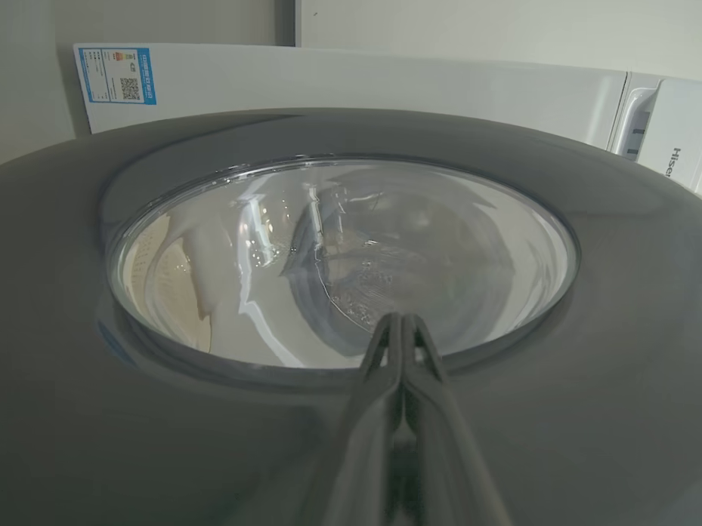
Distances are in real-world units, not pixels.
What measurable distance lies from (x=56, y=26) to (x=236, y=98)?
0.816ft

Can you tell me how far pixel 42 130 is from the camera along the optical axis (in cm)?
48.6

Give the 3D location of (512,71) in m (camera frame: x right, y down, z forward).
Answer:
(0.178, -0.212, 0.399)

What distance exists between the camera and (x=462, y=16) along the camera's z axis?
0.94 metres

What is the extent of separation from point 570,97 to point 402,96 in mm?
188

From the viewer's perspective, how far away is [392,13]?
975 millimetres

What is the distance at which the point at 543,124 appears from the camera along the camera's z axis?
409mm

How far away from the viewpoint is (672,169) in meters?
0.40

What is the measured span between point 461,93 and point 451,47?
0.67m

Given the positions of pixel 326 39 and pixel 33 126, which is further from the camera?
pixel 326 39

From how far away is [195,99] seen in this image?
467 millimetres

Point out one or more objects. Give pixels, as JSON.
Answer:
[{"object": "washing machine door", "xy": [666, 311]}]

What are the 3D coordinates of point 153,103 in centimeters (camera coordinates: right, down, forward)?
(-23.5, -19.2, 47.9)

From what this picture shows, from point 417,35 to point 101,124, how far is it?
799 millimetres

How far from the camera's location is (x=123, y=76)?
0.48 meters

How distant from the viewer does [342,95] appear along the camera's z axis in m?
0.44

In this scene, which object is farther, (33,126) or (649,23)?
(649,23)
